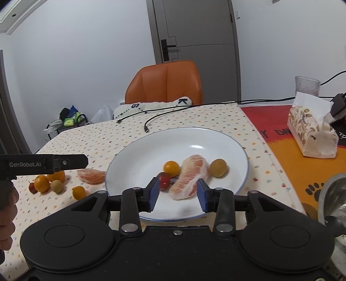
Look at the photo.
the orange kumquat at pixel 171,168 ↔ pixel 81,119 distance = 192.4 centimetres
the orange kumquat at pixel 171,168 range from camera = 23.7 centimetres
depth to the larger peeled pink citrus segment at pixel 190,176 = 21.7 centimetres
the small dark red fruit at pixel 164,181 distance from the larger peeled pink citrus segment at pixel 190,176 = 3.6 centimetres
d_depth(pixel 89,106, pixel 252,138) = 145.0 centimetres
